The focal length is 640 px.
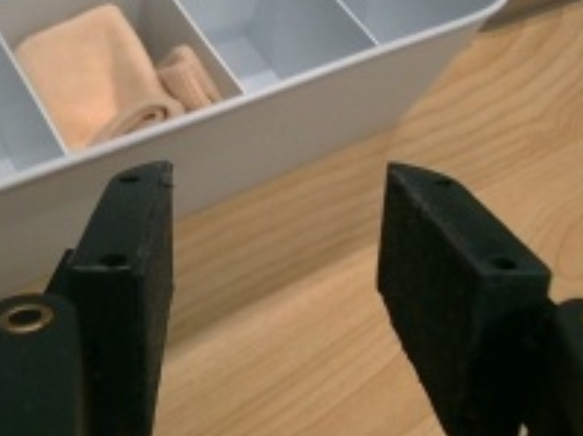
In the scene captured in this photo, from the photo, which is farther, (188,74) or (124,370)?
(188,74)

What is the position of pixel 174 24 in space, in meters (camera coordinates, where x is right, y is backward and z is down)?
(-0.042, -0.220, -0.069)

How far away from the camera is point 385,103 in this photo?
25.8 cm

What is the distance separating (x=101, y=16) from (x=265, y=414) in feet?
0.47

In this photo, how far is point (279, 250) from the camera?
0.803 ft

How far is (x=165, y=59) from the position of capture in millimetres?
214

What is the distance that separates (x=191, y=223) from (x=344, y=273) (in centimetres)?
6.1

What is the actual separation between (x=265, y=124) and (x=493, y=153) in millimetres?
155

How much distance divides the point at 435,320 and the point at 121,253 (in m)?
0.04

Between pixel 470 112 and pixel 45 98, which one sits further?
pixel 470 112

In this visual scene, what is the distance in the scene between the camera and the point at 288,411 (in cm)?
21.5

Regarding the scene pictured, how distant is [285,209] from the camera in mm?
255

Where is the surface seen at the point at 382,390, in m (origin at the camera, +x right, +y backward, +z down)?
(0.031, -0.230, 0.060)

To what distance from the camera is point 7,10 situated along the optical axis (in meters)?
0.19

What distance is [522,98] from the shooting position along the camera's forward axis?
340mm

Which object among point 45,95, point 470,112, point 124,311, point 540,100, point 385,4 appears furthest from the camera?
point 540,100

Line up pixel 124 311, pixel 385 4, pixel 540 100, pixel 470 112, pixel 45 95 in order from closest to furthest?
pixel 124 311, pixel 45 95, pixel 385 4, pixel 470 112, pixel 540 100

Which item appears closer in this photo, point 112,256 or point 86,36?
point 112,256

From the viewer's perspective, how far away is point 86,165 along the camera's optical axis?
0.15m

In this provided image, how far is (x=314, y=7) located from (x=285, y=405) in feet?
0.49

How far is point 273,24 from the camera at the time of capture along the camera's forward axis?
0.27m

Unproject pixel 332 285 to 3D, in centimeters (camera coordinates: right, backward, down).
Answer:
(1.5, -24.5, 2.5)

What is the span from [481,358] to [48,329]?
49 millimetres
